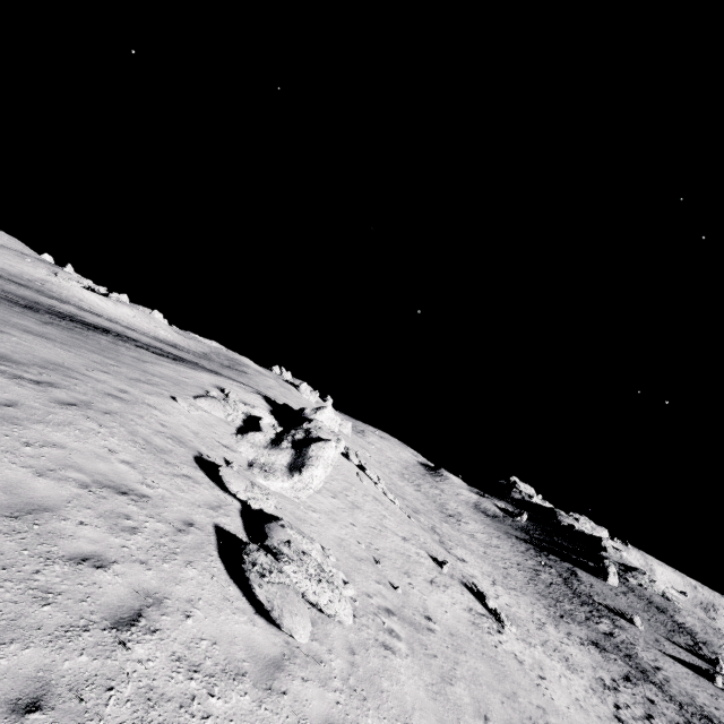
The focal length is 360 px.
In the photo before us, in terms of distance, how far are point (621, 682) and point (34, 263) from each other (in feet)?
209

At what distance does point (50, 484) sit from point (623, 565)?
3647 inches

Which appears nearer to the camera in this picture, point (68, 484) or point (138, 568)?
point (138, 568)

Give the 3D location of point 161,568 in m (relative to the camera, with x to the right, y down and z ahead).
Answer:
(-3.12, 3.21, 5.62)

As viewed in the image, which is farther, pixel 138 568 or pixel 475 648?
pixel 475 648

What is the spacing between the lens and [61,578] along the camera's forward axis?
14.5 feet

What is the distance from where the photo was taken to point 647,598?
194ft

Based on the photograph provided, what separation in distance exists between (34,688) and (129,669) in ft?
2.90

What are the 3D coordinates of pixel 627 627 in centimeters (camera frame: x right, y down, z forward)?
(3234, 3234, 4412)

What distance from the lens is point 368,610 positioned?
387 inches

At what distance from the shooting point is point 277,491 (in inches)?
507

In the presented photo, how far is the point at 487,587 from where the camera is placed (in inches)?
1030

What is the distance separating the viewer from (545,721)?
454 inches

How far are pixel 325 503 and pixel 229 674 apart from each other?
10.8 m

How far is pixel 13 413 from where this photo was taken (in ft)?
22.2

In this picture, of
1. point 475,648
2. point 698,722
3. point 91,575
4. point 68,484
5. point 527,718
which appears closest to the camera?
point 91,575

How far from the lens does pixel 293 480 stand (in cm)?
1312

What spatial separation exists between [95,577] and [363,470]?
69.4ft

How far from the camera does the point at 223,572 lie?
656cm

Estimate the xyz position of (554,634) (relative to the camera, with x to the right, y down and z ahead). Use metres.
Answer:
(13.97, 19.71, 26.22)

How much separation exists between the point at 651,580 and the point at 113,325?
91708 mm

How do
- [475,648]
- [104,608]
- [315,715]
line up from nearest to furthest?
[104,608]
[315,715]
[475,648]
